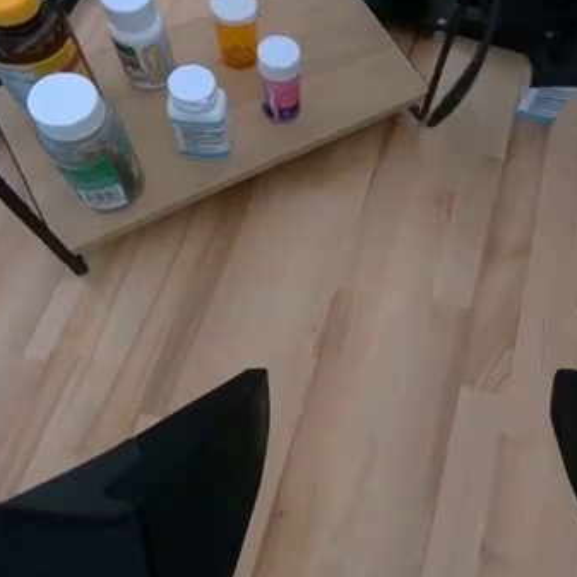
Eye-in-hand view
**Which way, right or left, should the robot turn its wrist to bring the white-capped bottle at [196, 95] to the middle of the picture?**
Left.

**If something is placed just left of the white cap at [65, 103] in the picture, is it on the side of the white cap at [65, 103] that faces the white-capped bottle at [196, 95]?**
No.

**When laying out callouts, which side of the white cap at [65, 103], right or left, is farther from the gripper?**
Left.

